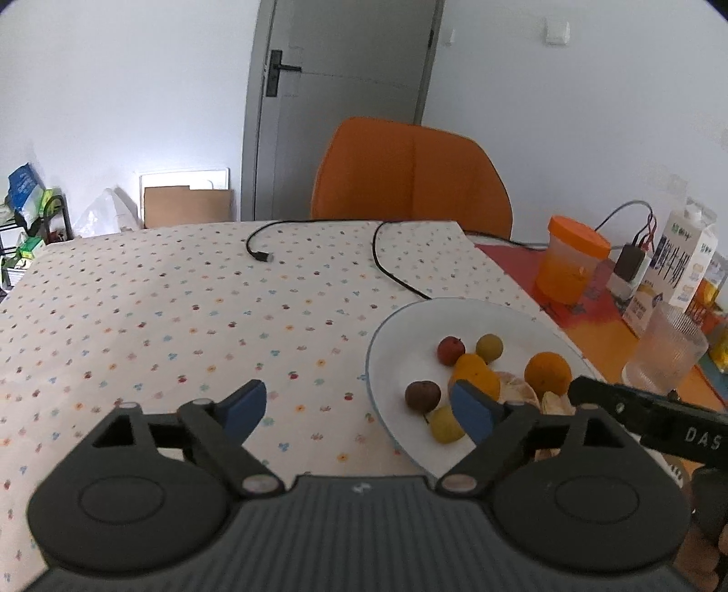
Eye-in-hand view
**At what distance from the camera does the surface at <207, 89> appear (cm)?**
118.2

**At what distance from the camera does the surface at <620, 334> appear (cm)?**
39.9

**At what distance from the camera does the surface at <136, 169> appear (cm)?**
126.4

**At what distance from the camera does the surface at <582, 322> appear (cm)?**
40.3

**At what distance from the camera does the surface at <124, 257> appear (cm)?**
35.2

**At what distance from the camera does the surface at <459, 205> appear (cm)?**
74.4

